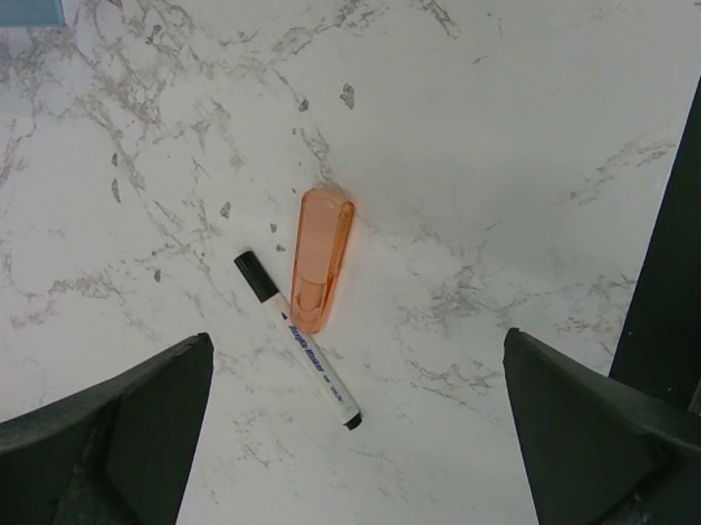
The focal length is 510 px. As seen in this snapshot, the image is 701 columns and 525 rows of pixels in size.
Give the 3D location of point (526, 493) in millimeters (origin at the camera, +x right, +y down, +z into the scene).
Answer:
(96, 126, 270)

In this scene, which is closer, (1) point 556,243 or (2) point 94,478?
(2) point 94,478

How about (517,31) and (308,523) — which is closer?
(517,31)

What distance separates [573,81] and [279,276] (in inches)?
7.13

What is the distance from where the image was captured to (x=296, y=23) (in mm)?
241

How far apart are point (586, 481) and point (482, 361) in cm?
16.5

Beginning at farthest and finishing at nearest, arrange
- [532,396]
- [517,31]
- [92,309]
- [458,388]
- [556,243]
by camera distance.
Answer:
[92,309] → [458,388] → [556,243] → [517,31] → [532,396]

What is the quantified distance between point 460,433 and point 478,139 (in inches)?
6.25

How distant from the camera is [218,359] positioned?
0.35 meters

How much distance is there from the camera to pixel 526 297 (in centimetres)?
23.4

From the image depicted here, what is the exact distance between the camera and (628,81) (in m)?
0.19

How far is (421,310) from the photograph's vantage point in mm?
262

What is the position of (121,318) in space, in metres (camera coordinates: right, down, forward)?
(-0.172, 0.042, 0.384)

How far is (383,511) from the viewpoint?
1.070 feet

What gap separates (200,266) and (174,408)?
0.707ft

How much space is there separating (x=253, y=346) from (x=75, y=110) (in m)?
0.19

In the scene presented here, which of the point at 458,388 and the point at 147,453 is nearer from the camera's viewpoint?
the point at 147,453

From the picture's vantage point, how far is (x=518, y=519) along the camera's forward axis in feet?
0.91

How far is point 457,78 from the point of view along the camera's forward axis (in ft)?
0.71

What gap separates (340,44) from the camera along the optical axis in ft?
0.77

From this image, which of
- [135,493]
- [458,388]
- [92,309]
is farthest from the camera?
[92,309]

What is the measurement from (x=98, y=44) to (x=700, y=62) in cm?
30.3

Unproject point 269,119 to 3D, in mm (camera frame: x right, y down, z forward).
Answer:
(-42, -73, 265)
